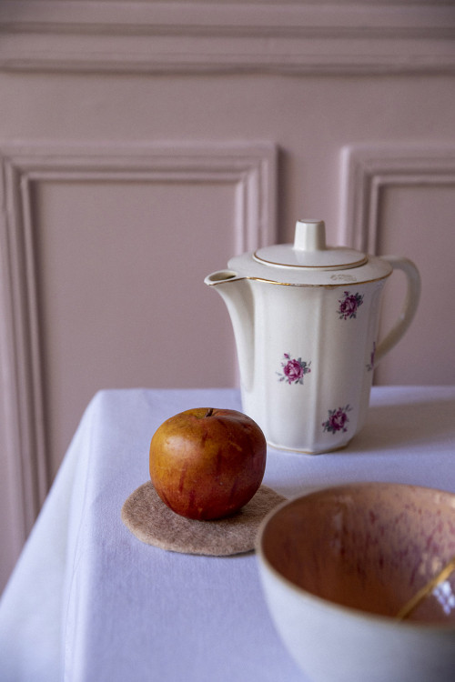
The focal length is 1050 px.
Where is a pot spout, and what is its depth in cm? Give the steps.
Pixel: (238, 317)
Opposite edges: (227, 270), (250, 389)
Apparent size = sqrt((250 - 227)^2 + (389 - 270)^2) = 121 px
Actual size: about 9.1 cm
Depth = focal length * actual size / apparent size = 1050 * 9.1 / 121 = 79.0 cm
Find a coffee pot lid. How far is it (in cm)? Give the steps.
Pixel: (309, 251)
Opposite edges: (256, 251), (367, 255)
Apparent size = sqrt((367 - 256)^2 + (255 - 251)^2) = 111 px
Actual size: about 8.3 cm
Depth = focal length * actual size / apparent size = 1050 * 8.3 / 111 = 78.5 cm
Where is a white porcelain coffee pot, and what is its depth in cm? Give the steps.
Pixel: (310, 335)
Opposite edges: (303, 451), (318, 220)
Apparent size = sqrt((318 - 303)^2 + (451 - 220)^2) = 231 px
Actual size: about 17.2 cm
Depth = focal length * actual size / apparent size = 1050 * 17.2 / 231 = 78.2 cm
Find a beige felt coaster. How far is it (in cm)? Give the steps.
Pixel: (193, 530)
Opposite edges: (122, 519), (258, 525)
Apparent size = sqrt((258 - 122)^2 + (525 - 519)^2) = 136 px
Actual size: about 8.9 cm
Depth = focal length * actual size / apparent size = 1050 * 8.9 / 136 = 68.7 cm
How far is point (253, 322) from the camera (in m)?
0.793
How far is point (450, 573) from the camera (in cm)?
61.0
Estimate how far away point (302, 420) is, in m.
0.789
